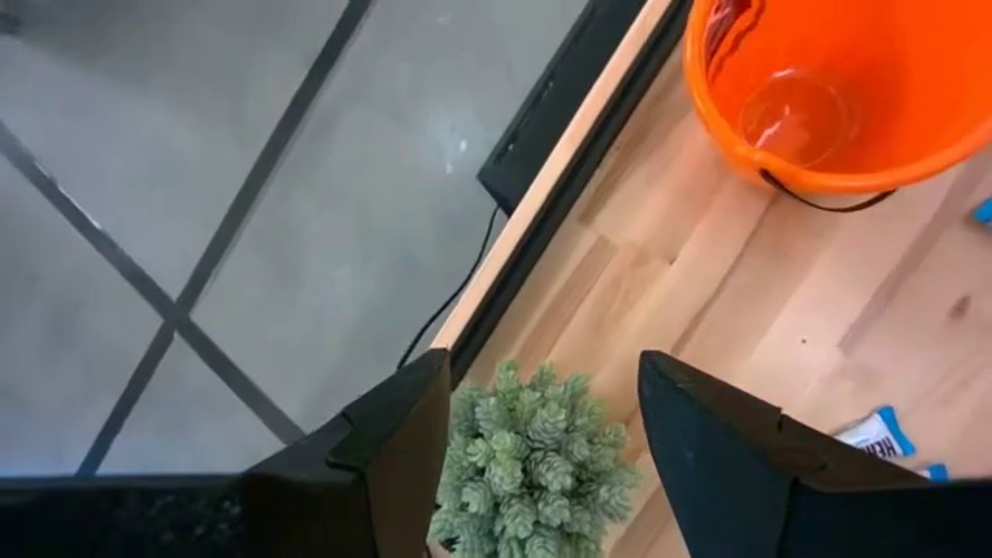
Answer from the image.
Q: with the gripper stationary, does the orange basket seen at (x=842, y=84) need to move left to line up with it? (Y/N)
A: Y
Q: With the orange basket seen at (x=842, y=84) as reference, answer right or left: where is the potted plant seen at (x=538, y=479) in the image?
A: left
Q: vertically in the picture, does the orange basket seen at (x=842, y=84) go down or up to reach the potted plant seen at (x=538, y=479)?
A: down
